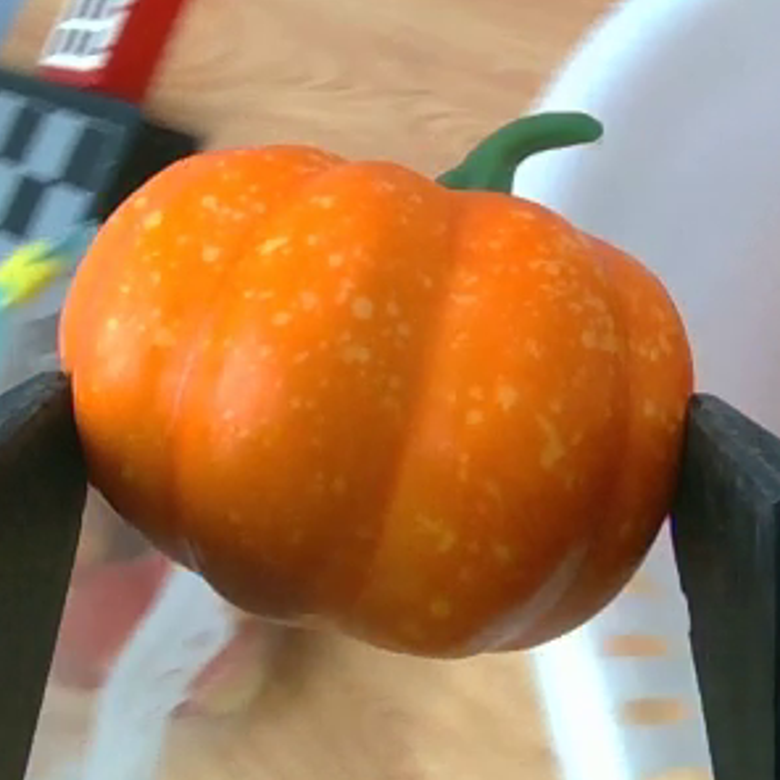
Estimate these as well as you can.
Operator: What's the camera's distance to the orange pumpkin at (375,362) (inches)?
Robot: 4 inches
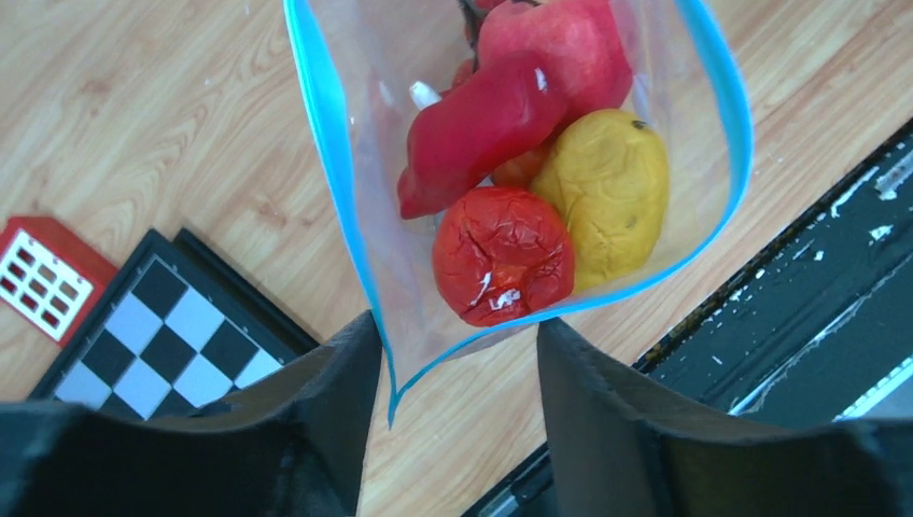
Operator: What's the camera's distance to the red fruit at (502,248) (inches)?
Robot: 7 inches
